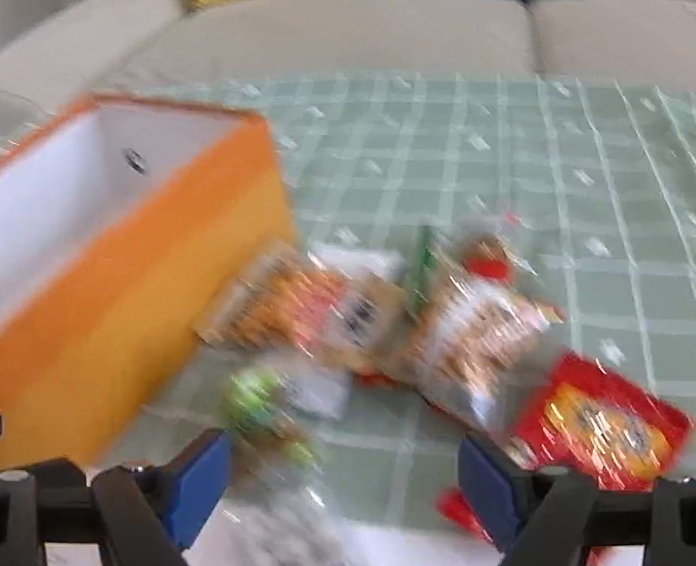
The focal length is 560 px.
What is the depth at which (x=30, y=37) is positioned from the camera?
945 millimetres

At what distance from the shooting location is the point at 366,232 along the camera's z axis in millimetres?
439

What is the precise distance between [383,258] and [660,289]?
20.3 centimetres

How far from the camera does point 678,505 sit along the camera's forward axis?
0.07m

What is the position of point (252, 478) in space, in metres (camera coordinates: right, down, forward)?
(-0.050, 0.102, 0.277)

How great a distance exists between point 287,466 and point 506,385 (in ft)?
0.44

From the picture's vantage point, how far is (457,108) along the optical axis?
1.915ft

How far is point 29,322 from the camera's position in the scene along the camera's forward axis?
246 mm

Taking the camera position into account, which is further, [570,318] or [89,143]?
[89,143]

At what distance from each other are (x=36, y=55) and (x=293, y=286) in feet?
2.89

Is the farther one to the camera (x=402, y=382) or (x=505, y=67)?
(x=505, y=67)

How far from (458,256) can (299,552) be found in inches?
8.54

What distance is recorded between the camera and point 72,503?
7.7 cm

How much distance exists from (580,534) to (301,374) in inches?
10.49

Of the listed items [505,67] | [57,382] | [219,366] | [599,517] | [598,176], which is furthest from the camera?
[505,67]

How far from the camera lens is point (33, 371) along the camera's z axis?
25.4cm

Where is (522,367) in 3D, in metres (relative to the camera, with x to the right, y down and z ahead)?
(0.104, 0.050, 0.322)

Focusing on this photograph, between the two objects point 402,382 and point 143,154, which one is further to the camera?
point 143,154

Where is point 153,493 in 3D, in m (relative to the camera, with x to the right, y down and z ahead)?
(-0.036, 0.038, 0.093)

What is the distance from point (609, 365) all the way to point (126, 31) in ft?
3.54

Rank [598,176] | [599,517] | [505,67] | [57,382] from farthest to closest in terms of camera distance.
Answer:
1. [505,67]
2. [598,176]
3. [57,382]
4. [599,517]

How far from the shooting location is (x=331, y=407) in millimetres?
312

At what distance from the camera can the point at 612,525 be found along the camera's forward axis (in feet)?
0.25
